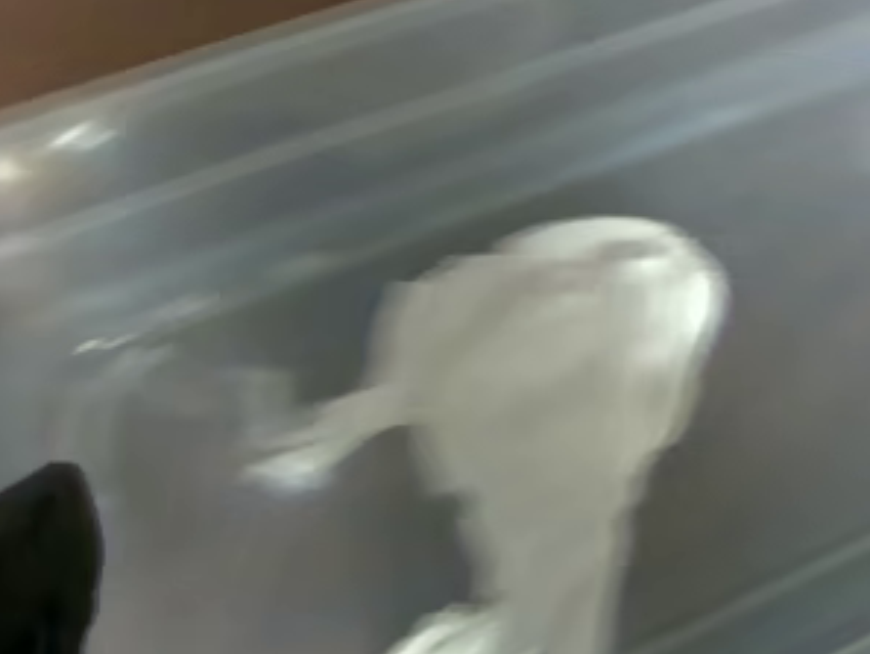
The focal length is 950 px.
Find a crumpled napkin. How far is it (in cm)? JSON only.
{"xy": [546, 379], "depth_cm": 22.9}
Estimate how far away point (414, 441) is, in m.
0.228
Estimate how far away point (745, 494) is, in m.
0.235
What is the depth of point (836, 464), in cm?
24.2
